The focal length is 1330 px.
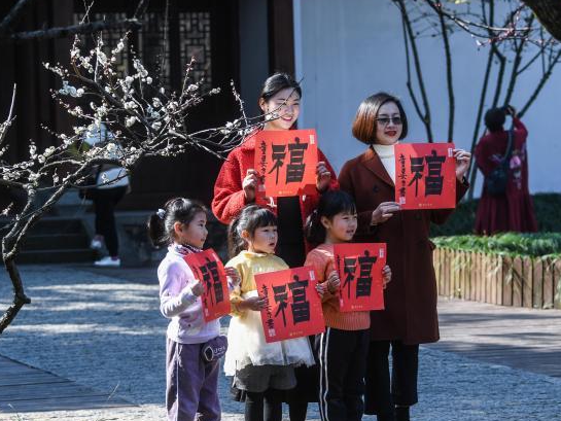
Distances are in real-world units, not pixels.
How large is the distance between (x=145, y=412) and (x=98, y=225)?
27.3 ft

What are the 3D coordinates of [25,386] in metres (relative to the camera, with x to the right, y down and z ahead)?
(-1.57, 1.08, 8.31)

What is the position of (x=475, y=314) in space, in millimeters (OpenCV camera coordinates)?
(1686, 902, 11513)

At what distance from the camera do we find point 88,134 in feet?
17.7

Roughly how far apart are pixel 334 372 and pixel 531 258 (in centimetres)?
606

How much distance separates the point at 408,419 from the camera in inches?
258

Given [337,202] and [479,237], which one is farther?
[479,237]

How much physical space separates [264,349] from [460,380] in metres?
2.55

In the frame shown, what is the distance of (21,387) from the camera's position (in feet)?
27.1

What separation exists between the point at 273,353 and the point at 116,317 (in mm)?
5516

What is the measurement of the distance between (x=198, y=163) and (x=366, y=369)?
1260 cm

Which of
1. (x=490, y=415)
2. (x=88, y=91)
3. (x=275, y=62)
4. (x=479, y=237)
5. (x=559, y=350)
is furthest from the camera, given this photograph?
(x=275, y=62)

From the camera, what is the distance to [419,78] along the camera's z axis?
17.2 meters

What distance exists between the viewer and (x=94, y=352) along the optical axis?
966 cm

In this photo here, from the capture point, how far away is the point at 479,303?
12280 millimetres

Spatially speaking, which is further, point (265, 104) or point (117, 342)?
point (117, 342)

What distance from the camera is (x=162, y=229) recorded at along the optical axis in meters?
6.44

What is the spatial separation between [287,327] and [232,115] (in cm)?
1319

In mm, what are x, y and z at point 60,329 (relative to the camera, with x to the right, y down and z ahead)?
(-1763, 956, 10788)

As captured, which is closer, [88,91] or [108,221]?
[88,91]

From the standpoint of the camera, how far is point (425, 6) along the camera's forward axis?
18.3 metres

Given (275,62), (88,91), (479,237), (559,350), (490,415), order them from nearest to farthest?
(88,91), (490,415), (559,350), (479,237), (275,62)

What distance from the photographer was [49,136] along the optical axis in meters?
17.8
